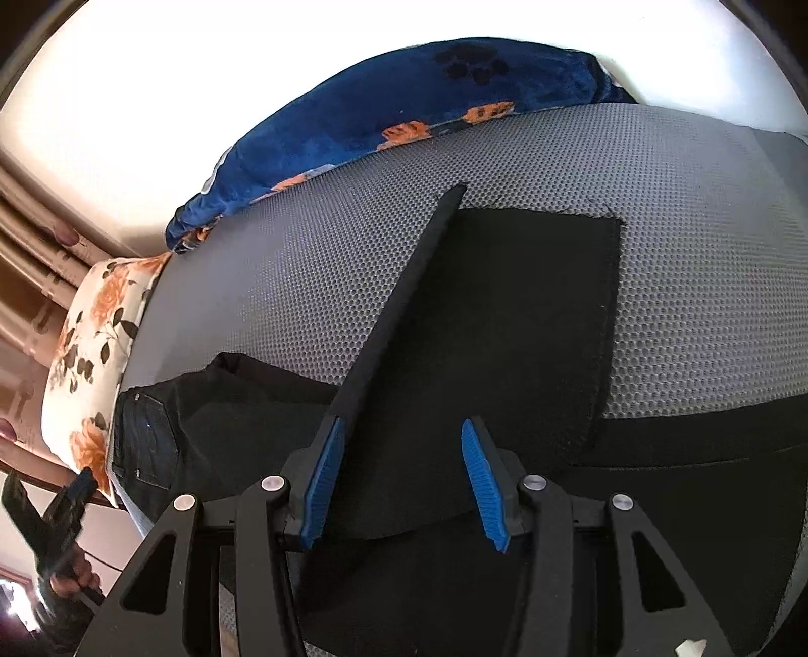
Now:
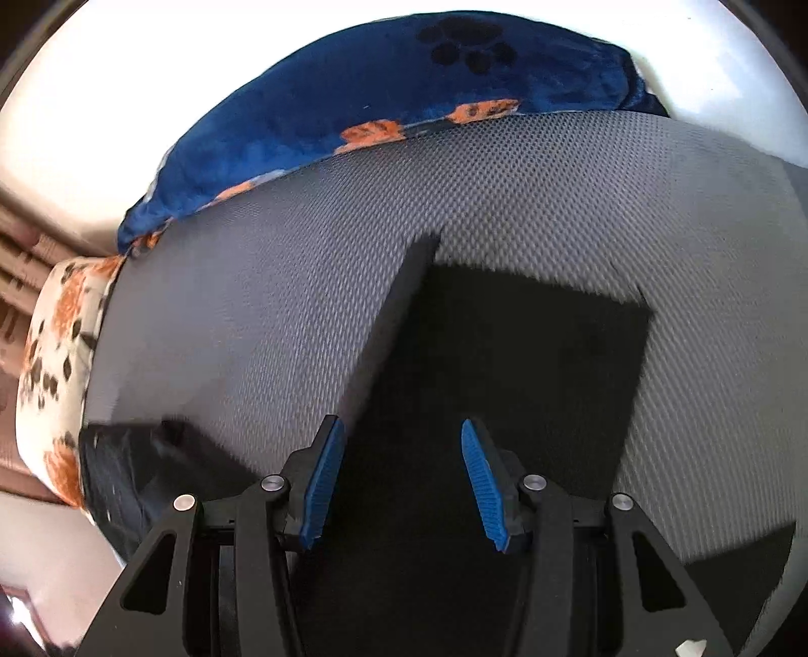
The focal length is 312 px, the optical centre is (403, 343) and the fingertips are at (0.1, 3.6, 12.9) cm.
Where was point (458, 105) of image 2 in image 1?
[469, 108]
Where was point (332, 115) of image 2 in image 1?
[374, 118]
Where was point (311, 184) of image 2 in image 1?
[355, 175]
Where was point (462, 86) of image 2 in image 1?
[471, 94]
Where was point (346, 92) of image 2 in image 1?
[384, 100]
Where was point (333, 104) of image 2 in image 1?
[375, 110]
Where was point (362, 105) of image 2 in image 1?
[398, 110]
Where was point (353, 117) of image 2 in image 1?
[391, 119]
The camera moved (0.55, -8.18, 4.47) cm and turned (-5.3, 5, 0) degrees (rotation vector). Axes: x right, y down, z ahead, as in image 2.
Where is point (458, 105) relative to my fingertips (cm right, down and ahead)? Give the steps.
Same point in image 1: (469, 108)
Lens distortion: too large to triangulate
Depth ≈ 19.8 cm
Right of the camera ≈ 4.6 cm
Down from the camera ≈ -19.6 cm
Offset = (right, down, depth) − fingertips = (4.6, -19.6, 19.8) − (0.1, 3.6, 12.9) = (4.5, -23.2, 6.9) cm
Between the fingers? no
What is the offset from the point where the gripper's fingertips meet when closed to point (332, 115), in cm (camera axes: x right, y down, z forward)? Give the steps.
Same point in image 1: (374, 118)
Lens distortion: too large to triangulate
Depth ≈ 21.9 cm
Right of the camera ≈ -6.4 cm
Down from the camera ≈ -20.5 cm
Offset = (right, down, depth) − fingertips = (-6.4, -20.5, 21.9) − (0.1, 3.6, 12.9) = (-6.5, -24.1, 9.0) cm
Between the fingers? no
